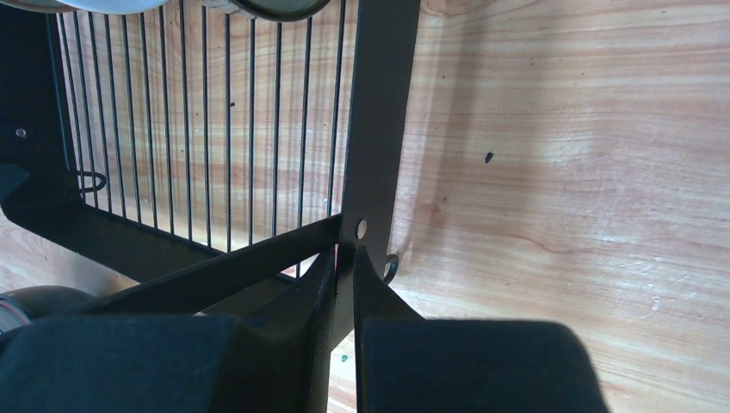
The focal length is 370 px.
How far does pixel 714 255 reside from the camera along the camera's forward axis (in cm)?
14.2

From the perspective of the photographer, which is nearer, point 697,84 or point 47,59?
point 697,84

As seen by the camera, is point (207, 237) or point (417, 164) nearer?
point (417, 164)

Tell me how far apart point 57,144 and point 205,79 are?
151 millimetres

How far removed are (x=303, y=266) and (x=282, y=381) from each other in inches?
7.18

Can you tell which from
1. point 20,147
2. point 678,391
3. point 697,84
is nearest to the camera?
point 697,84

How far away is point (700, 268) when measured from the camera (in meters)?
0.145

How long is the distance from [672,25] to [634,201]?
0.066 m

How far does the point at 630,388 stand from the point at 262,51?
0.255m

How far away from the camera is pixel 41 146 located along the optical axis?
28.0cm

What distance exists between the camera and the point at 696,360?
0.152 m

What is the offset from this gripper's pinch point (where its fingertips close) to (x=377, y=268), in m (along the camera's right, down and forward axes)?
(0.013, 0.009, 0.016)

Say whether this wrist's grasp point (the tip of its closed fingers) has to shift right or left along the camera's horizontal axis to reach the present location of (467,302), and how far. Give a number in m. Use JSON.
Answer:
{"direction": "right", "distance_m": 0.061}

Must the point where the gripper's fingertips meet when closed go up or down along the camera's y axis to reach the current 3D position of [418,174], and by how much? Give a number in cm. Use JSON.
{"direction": "up", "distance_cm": 3.5}

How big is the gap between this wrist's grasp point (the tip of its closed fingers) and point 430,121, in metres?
0.079

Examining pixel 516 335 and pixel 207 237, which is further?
pixel 207 237

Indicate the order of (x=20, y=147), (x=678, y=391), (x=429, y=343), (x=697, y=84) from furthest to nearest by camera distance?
1. (x=20, y=147)
2. (x=678, y=391)
3. (x=697, y=84)
4. (x=429, y=343)

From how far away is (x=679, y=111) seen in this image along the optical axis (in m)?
0.138

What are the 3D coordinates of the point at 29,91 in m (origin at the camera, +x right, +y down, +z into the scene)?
(-0.243, -0.083, 0.269)

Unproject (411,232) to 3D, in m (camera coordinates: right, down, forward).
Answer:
(0.026, 0.015, 0.198)

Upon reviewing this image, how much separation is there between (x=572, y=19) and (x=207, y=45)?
8.08 inches

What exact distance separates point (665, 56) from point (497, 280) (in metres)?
0.114

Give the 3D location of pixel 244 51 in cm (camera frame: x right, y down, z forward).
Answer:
(-7.1, -9.3, 22.3)

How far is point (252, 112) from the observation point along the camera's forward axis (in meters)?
0.229

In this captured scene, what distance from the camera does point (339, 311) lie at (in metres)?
0.120

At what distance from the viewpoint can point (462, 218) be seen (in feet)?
0.603

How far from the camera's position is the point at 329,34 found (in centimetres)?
19.6
